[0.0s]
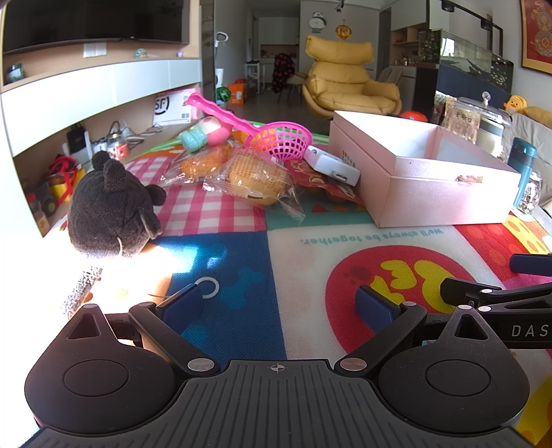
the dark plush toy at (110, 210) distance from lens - 13.7 cm
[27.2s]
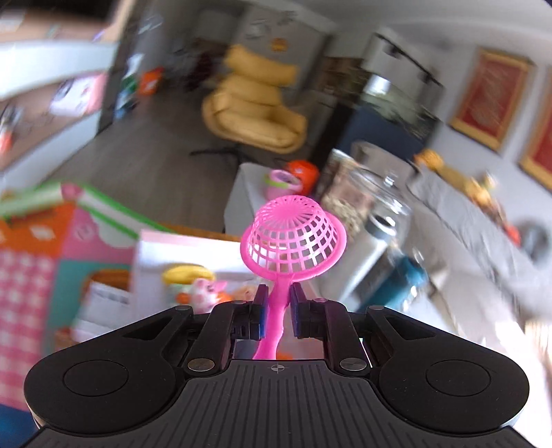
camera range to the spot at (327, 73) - 390.3 cm
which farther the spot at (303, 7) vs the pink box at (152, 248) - the spot at (303, 7)
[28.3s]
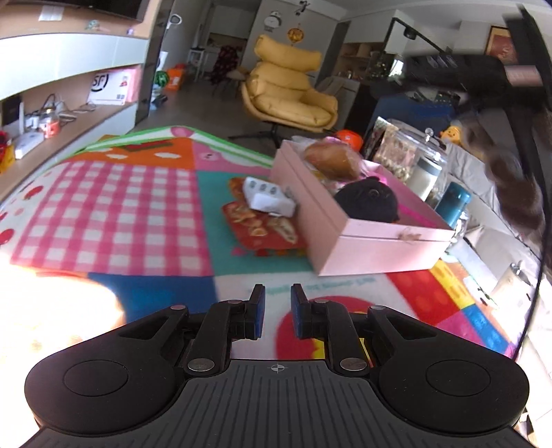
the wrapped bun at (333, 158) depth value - 30.8 cm
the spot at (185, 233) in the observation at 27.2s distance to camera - 38.9 cm
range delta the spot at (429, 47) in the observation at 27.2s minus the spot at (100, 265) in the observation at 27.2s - 206.3 cm
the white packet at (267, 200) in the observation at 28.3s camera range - 26.7 cm
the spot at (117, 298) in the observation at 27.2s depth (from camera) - 22.0 cm
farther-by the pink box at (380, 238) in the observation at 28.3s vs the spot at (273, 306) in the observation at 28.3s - 3.6 cm
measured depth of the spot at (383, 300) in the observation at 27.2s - 42.3 cm
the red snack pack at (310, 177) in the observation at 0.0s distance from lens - 24.0 cm
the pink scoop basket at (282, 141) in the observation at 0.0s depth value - 27.7 cm
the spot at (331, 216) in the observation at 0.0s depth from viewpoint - 23.1 cm
